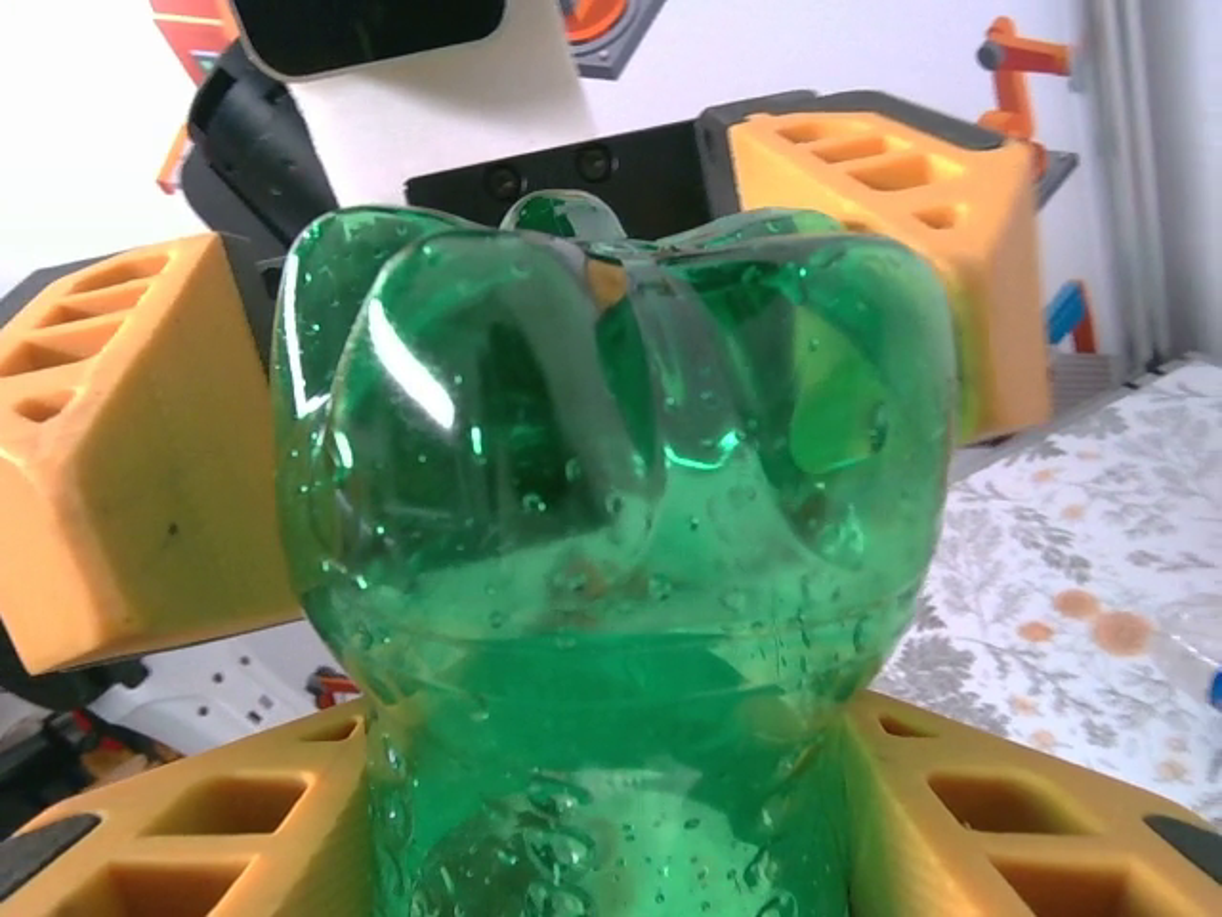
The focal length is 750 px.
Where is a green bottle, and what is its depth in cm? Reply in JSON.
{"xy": [613, 486], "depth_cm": 5.8}
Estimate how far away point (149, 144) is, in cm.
55.7
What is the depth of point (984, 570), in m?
0.632
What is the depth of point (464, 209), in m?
0.137
